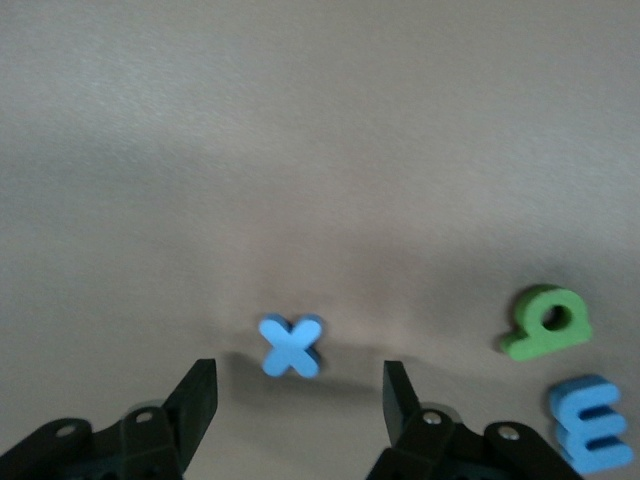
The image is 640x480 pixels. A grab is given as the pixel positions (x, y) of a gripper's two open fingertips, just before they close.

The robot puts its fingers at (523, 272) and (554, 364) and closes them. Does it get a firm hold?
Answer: Yes

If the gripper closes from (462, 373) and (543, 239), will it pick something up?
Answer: No

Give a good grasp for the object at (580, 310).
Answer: [[523, 264], [554, 371]]

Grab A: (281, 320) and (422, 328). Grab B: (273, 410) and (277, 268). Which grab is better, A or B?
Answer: B

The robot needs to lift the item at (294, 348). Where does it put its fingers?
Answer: [[237, 340], [347, 343]]

